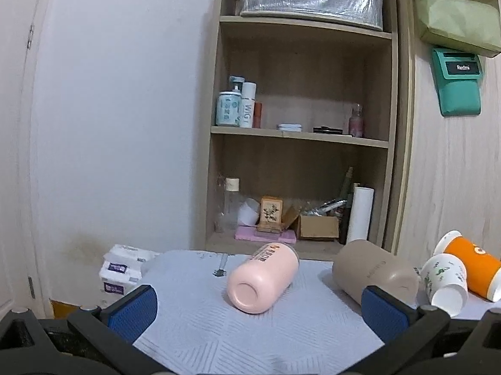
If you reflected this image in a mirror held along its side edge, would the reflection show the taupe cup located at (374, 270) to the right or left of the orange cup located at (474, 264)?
right
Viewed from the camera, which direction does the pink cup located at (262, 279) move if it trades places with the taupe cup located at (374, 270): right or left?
right
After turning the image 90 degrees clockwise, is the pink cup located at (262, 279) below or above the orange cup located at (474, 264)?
above
